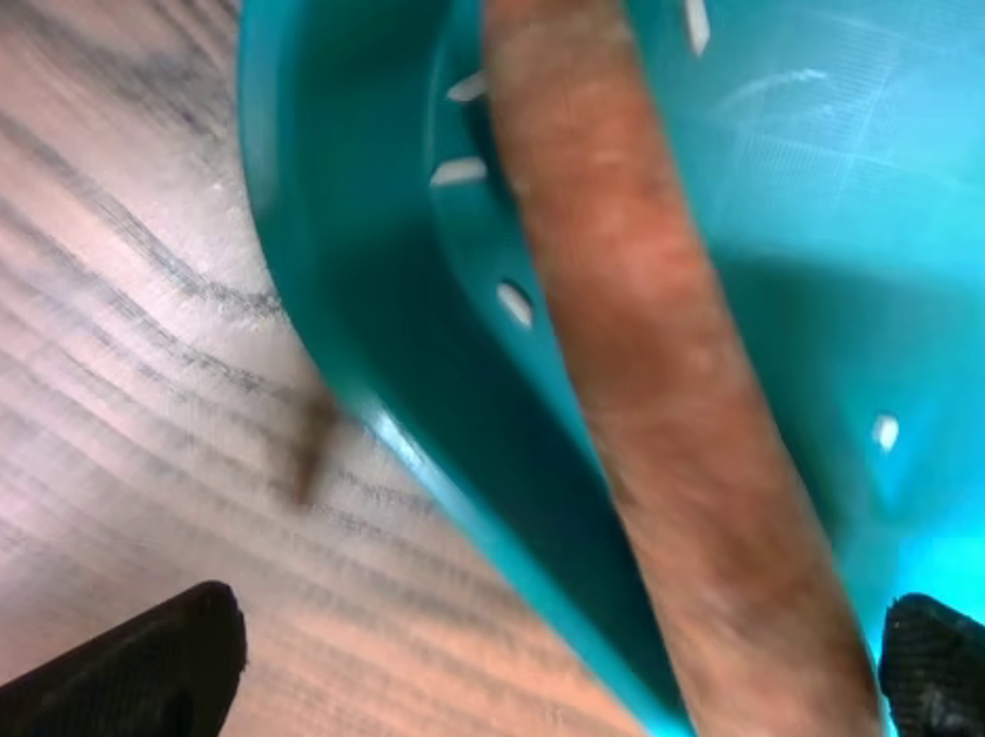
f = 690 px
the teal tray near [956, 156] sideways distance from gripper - Right 5 cm.
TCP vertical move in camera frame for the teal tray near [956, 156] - Up.
